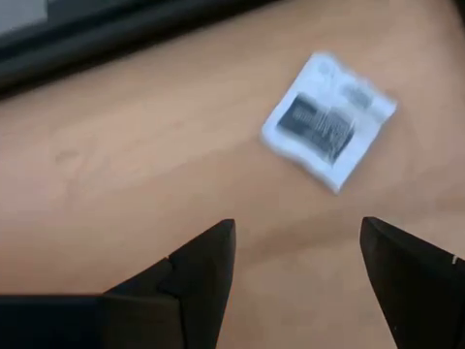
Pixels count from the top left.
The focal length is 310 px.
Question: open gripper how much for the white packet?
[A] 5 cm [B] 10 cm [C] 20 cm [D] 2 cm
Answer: A

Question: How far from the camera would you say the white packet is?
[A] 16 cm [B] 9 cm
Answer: A

